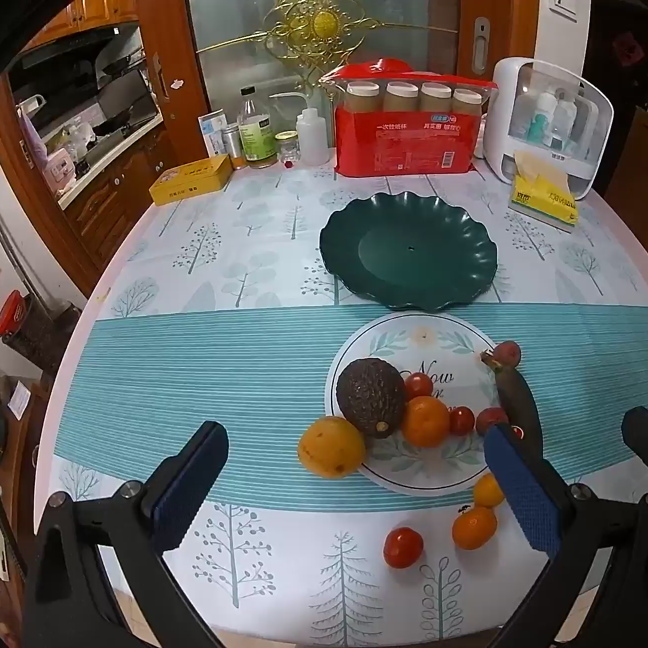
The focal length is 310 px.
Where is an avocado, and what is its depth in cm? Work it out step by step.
Position in the image: (369, 392)
Opposite edges: (370, 358), (370, 436)
Size in pixels = 436 - 358 = 78 px
Real size ≈ 6.6 cm
Distance = focal length * real size / size in pixels = 310 * 6.6 / 78 = 26.2 cm
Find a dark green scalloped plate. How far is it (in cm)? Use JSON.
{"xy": [403, 250], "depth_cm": 40.6}
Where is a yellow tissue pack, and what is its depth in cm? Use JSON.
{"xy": [541, 194], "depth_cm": 42.8}
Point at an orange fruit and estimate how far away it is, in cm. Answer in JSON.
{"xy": [424, 426], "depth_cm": 24.7}
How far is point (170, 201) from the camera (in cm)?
55.2
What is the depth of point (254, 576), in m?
0.203
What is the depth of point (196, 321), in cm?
36.1
